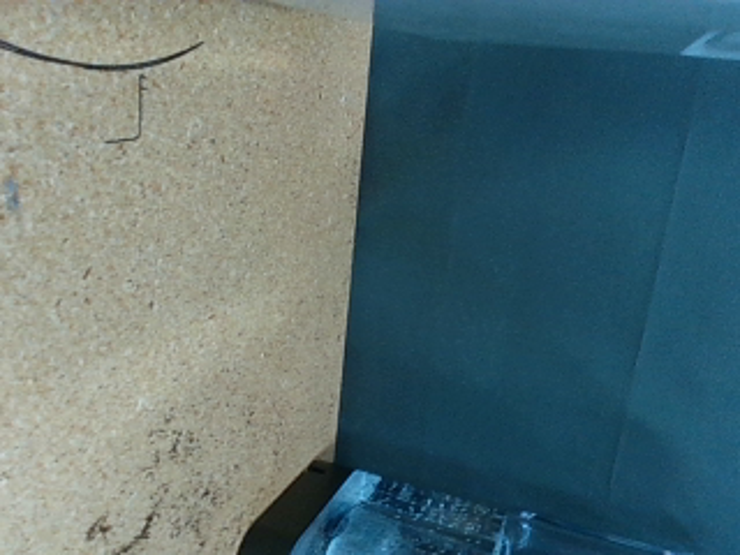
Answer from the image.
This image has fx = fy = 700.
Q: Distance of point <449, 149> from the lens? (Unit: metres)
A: From where the picture was taken, point <449, 149> is about 0.453 metres away.
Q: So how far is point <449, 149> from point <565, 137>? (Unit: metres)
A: The real-world distance between point <449, 149> and point <565, 137> is approximately 0.072 metres.
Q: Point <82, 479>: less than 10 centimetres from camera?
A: no
